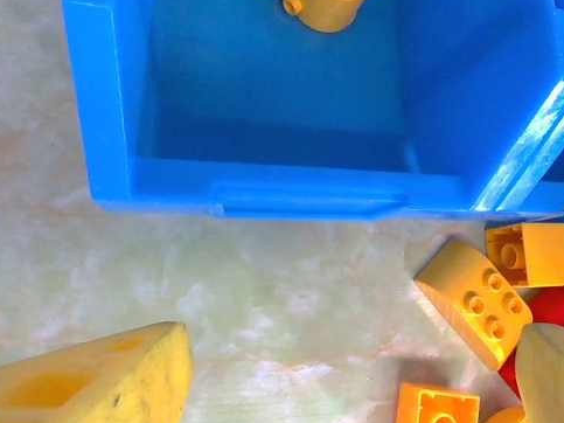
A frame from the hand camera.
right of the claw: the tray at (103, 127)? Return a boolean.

False

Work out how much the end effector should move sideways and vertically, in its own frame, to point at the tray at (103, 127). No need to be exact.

7 centimeters left, then 2 centimeters up.

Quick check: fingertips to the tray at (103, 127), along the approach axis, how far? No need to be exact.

5 centimeters forward.

